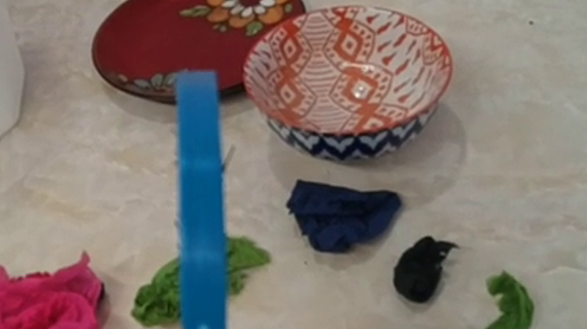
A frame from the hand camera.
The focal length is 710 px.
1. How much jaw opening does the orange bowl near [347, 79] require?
114 mm.
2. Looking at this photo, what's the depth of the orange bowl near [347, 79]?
445 mm.
